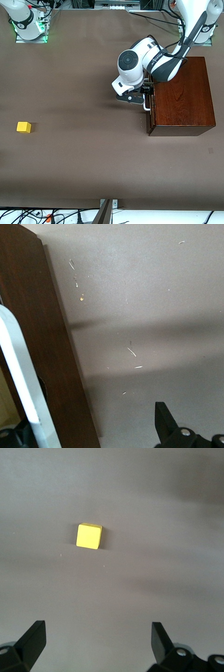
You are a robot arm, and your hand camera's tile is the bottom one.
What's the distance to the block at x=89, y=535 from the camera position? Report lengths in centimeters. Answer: 40.3 centimeters
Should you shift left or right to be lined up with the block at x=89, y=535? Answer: left
